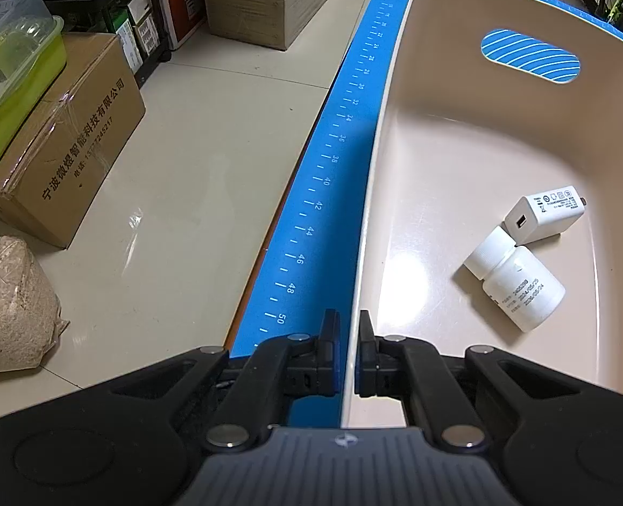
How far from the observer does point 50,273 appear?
70.7 centimetres

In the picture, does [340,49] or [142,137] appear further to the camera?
[340,49]

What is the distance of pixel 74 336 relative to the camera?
666 mm

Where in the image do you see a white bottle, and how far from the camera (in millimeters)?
(516,286), 205 millimeters

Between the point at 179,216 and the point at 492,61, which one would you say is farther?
the point at 179,216

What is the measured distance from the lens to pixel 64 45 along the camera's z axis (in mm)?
647

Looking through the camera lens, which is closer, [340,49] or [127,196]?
[127,196]

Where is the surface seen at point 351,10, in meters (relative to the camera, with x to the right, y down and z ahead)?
(0.108, -0.729, 1.044)

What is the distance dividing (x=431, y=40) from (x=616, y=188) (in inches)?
7.24

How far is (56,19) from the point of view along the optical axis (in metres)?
0.549

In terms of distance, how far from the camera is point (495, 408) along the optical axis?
6.9cm

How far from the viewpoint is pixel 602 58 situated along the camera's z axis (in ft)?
0.678

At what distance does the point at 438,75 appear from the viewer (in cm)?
26.3

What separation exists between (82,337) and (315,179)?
63.6 cm

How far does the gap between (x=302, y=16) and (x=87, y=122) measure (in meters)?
0.635

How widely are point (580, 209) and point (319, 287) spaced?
0.600ft

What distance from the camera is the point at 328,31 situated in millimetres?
999

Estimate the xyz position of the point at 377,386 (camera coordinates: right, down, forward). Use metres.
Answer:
(0.017, 0.036, 0.102)
